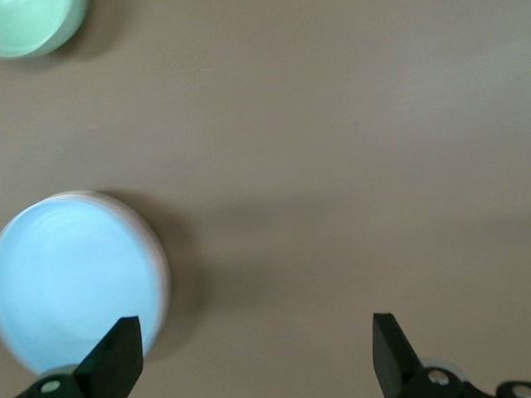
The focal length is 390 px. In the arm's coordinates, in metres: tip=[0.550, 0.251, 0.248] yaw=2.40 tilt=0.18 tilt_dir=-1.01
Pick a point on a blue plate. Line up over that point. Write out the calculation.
Blue plate: pixel (76, 264)
Going straight down, the gripper lands at: (313, 221)
Error right in the picture ≈ -0.253 m
Error up in the picture ≈ -0.048 m
Picture right, in the arm's axes = (cos(yaw), sin(yaw)) = (cos(2.40), sin(2.40)) = (-0.737, 0.675)
Picture up, in the arm's axes = (-sin(yaw), cos(yaw)) = (-0.675, -0.737)
Move = error right * picture right + error up * picture up = -0.253 * (-0.737, 0.675) + (-0.048) * (-0.675, -0.737) = (0.219, -0.135) m
Target = tip + move = (0.550, 0.251) + (0.219, -0.135) = (0.769, 0.116) m
Length of the move = sqrt(0.219^2 + (-0.135)^2) = 0.257 m
Already lined up (within 0.02 m)? 0.257 >= 0.02, so no
